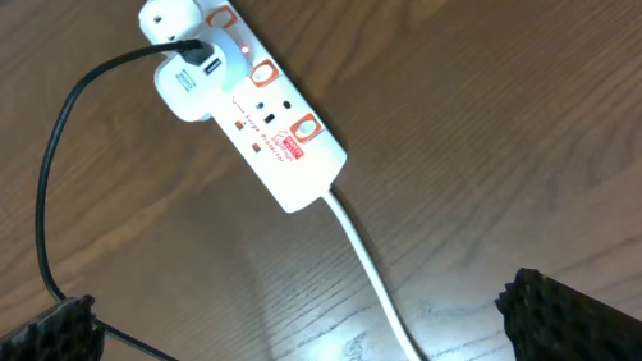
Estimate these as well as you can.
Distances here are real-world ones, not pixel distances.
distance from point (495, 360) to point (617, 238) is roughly 13.4 cm
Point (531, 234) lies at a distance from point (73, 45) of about 42.2 cm.
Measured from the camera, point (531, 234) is 34.3 cm away.
